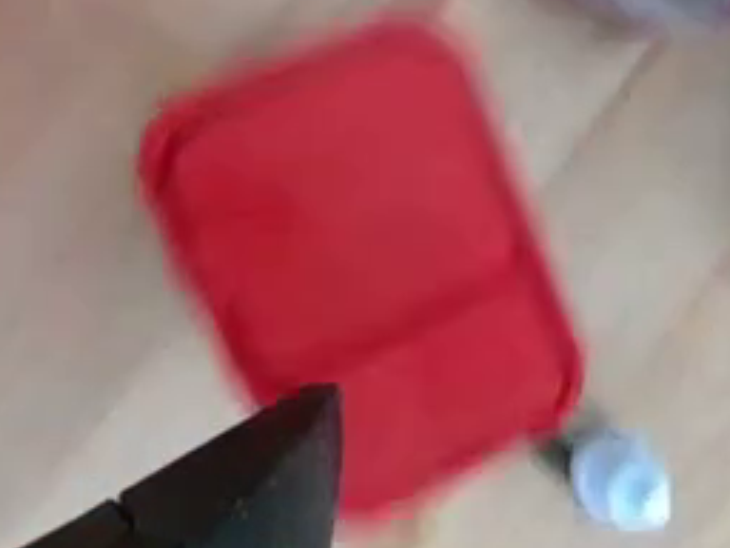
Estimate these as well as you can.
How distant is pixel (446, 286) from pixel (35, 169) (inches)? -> 4.1 in
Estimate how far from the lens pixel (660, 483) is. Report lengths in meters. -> 0.185 m
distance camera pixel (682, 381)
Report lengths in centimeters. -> 23.1 cm
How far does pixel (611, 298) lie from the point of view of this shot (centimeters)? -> 22.3 cm
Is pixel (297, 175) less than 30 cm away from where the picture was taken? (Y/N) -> Y
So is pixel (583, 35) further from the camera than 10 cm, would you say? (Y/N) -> Y
